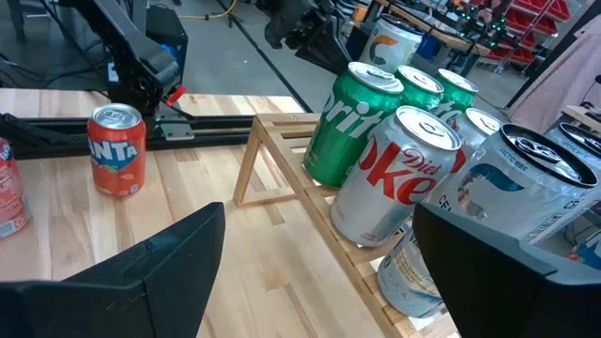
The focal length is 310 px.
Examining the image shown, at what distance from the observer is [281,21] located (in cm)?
29.4

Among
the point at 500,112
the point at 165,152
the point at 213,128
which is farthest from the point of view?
the point at 500,112

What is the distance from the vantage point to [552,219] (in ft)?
0.531

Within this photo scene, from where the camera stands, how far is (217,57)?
106.84 inches

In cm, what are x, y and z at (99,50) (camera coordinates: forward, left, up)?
(181.8, 119.9, 69.8)

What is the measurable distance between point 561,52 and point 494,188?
4.657 metres

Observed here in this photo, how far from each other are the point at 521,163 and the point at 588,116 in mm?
2639

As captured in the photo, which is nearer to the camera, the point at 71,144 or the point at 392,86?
the point at 392,86

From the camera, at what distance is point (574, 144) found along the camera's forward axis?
210 mm

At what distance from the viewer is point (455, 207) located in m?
0.190

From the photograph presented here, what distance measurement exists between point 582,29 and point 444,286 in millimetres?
4818

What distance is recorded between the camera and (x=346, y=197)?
273mm

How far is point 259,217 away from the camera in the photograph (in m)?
0.486

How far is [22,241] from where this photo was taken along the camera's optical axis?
1.136 feet

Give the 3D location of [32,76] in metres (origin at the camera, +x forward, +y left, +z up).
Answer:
(1.401, 1.234, 0.415)

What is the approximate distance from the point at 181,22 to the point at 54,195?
3171mm

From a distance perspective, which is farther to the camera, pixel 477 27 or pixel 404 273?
pixel 477 27
